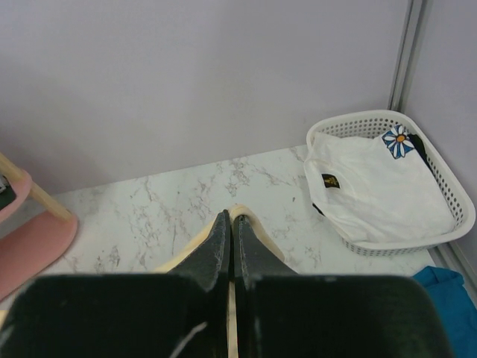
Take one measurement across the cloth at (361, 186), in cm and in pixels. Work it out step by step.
Real size ≈ 24.7 cm
Edges: (310, 191), (435, 180)
Apparent size = √((435 − 310)² + (191 − 180)²) = 125 px
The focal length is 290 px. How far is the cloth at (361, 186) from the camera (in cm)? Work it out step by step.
Depth = focal length × real size ÷ apparent size = 290 × 24.7 ÷ 125 = 57.3 cm
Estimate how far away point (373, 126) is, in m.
0.705
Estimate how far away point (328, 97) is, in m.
0.686
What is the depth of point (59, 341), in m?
0.030
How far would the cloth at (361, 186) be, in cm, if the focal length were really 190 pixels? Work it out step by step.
Depth = focal length × real size ÷ apparent size = 190 × 24.7 ÷ 125 = 37.5 cm
